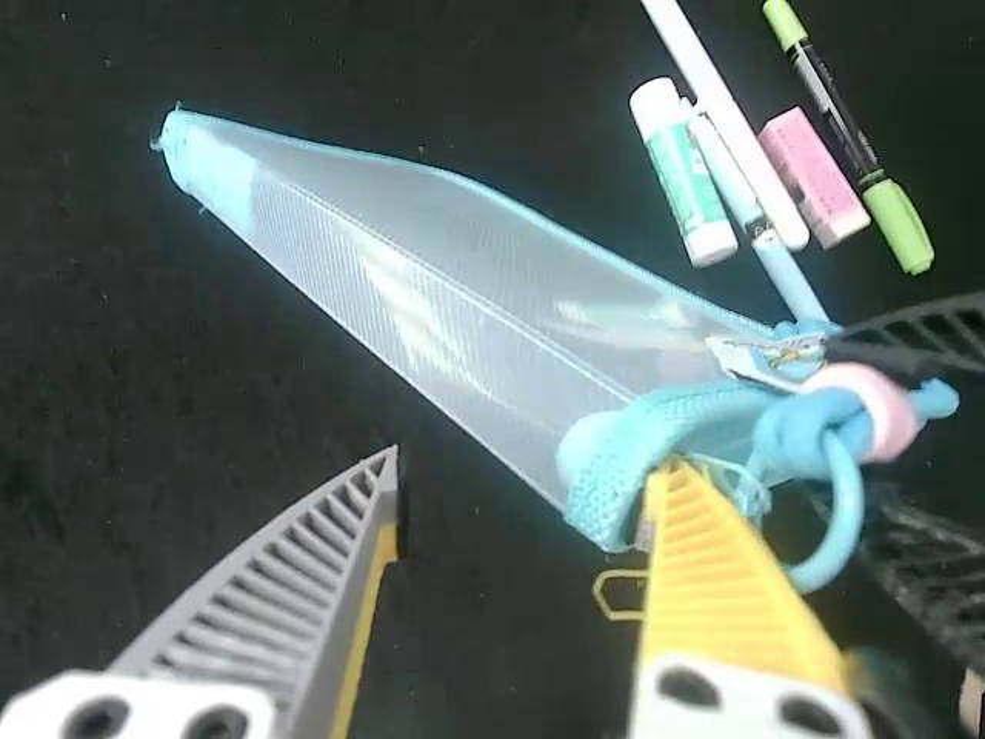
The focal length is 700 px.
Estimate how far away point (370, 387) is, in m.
0.277
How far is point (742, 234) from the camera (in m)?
0.267
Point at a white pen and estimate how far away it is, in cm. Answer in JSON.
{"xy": [724, 125], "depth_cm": 27.1}
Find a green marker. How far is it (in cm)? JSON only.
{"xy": [847, 130], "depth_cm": 27.0}
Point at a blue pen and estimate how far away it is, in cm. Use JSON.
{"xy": [773, 259], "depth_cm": 26.1}
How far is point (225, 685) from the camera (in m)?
0.077
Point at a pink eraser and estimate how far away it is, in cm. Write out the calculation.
Position in the image: (814, 176)
Edge pixels: (777, 117), (848, 236)
Apparent span = sqrt((848 - 777)**2 + (236 - 117)**2) = 139 px
True span ~ 5.2 cm
Depth = focal length * true span / apparent span = 700 * 5.2 / 139 = 26.2 cm
